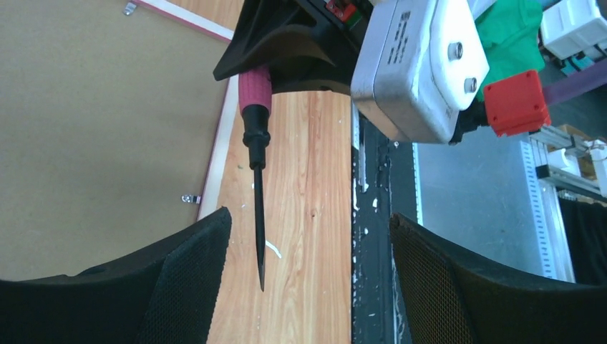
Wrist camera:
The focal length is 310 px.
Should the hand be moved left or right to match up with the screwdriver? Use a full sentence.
Compared with the jaws, the screwdriver is off to the left.
